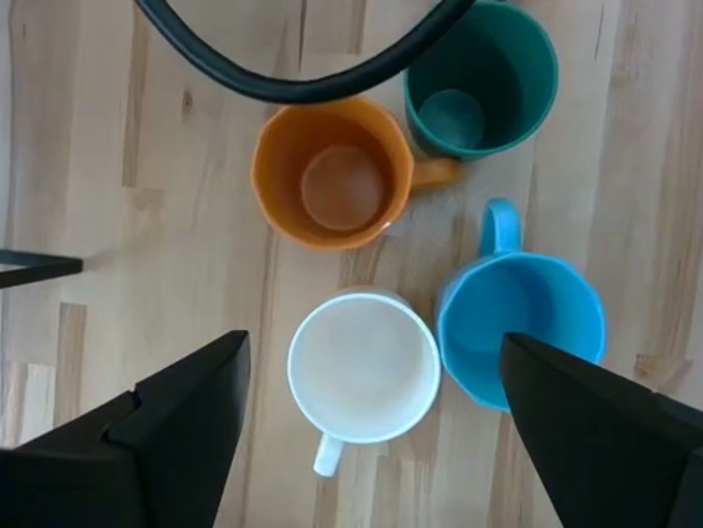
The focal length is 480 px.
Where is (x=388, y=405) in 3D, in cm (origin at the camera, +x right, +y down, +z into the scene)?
(2.3, 8.7, 29.1)

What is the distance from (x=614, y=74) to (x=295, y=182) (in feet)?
0.781

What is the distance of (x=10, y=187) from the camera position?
364 millimetres

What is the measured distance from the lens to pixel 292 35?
349 millimetres

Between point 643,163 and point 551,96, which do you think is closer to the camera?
point 551,96

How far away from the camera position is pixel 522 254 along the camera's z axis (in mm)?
253

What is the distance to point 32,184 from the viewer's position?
363mm

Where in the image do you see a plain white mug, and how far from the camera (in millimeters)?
(363, 365), 327 millimeters

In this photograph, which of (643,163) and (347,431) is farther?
(643,163)

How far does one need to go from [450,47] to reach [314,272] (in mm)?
176

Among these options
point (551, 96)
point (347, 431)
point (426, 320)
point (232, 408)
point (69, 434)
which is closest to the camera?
point (69, 434)

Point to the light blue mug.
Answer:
[523,326]

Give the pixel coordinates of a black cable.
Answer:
[300, 90]

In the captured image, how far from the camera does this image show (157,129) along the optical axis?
357 millimetres

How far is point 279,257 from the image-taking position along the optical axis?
0.358 meters

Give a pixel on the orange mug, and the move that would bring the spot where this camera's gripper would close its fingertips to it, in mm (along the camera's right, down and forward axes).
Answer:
[330,175], offset (-22, -85, 237)

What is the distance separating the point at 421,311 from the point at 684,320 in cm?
18.8

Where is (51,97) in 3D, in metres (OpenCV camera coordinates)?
(-0.234, -0.130, 0.359)

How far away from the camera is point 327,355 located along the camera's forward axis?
305mm

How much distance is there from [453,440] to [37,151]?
1.287ft

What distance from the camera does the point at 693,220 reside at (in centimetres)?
34.2
